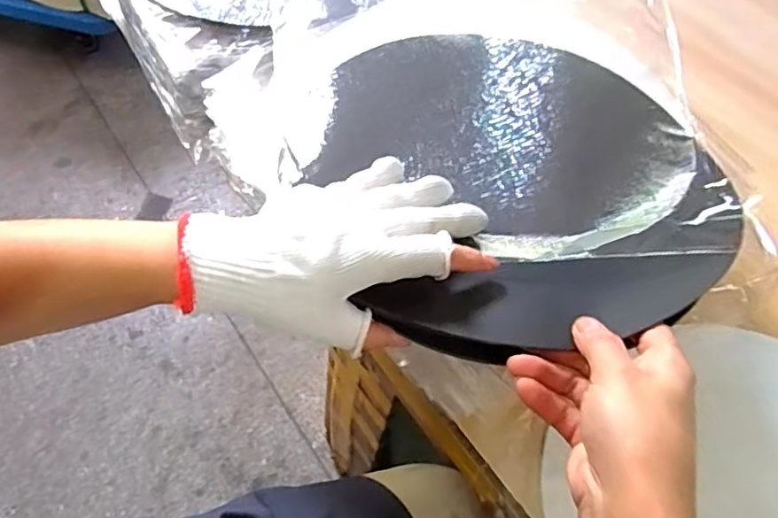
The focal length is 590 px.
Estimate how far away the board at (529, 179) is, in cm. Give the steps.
Edge pixels: (308, 182), (733, 185)
Physical size ≈ 29.1 cm
Size in pixels = √((733 − 308)² + (185 − 182)²) = 425 px
Distance from the camera = focal length × physical size / size in pixels = 590 × 29.1 / 425 = 40.4 cm
